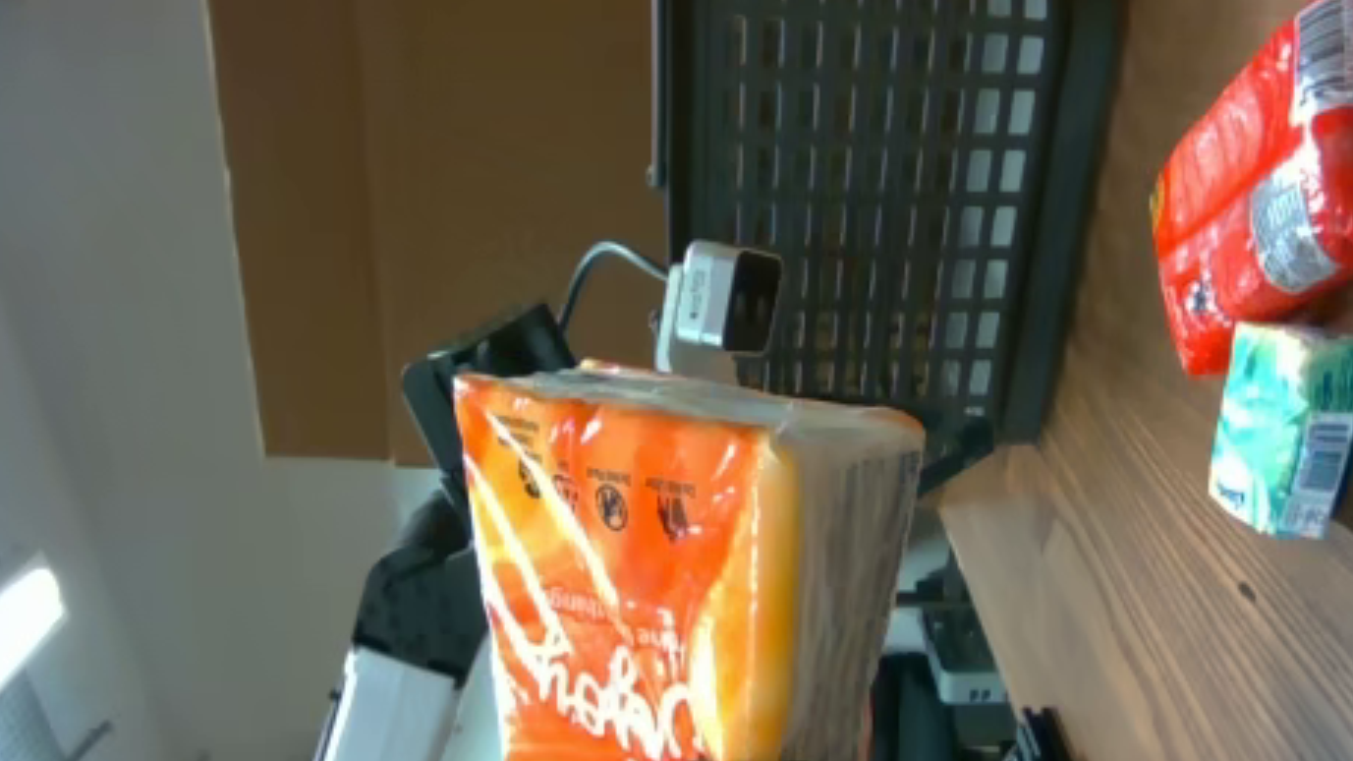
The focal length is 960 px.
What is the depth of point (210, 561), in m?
3.322
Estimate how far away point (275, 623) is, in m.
3.438
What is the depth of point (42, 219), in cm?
287.8
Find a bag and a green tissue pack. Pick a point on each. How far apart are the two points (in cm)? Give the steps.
Bag: at (1292, 202), depth ≈ 32.5 cm
Green tissue pack: at (1298, 367), depth ≈ 33.4 cm
Difference across the image ≈ 5.6 cm
Depth difference = 33.4 − 32.5 = 0.9 cm
Distance = √(difference across the image² + depth difference²) = √(5.6² + 0.9²) = 5.7 cm
